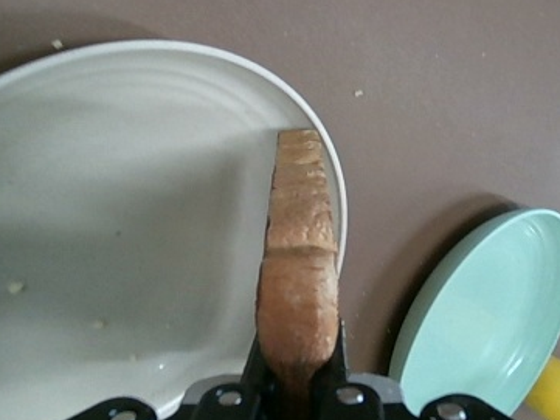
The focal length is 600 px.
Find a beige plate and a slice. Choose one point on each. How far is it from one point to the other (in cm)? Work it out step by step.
Beige plate: at (70, 211), depth ≈ 21.6 cm
Slice: at (300, 259), depth ≈ 14.1 cm
Difference across the image ≈ 8.8 cm
Depth difference = 21.6 - 14.1 = 7.5 cm
Total distance = √(difference across the image² + depth difference²) = √(8.8² + 7.5²) = 11.6 cm
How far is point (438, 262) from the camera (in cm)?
39.5
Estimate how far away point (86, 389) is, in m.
0.240
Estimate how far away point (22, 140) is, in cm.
19.5
